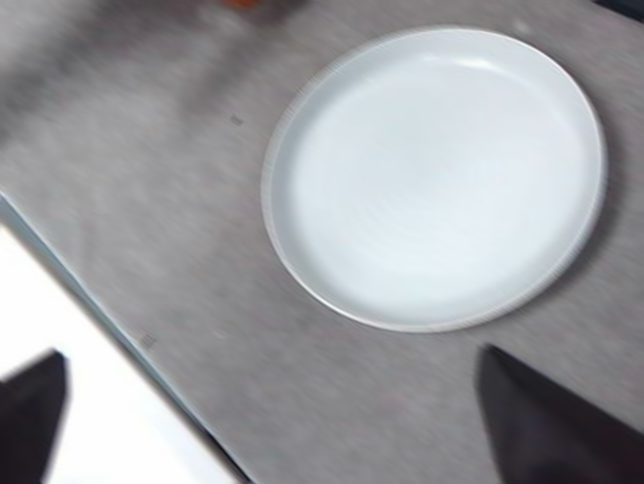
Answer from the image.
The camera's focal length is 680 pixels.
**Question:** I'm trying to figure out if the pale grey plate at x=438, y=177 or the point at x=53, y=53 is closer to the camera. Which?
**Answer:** The pale grey plate at x=438, y=177.

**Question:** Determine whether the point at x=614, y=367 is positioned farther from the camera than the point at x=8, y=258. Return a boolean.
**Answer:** False

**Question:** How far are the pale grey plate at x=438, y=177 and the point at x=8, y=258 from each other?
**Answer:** About 0.308 m.

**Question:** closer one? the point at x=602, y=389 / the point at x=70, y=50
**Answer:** The point at x=602, y=389.

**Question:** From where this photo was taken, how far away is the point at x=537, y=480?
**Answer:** About 0.104 m.

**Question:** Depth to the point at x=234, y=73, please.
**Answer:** About 0.472 m.

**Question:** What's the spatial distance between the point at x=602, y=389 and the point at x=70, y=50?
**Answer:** About 0.452 m.

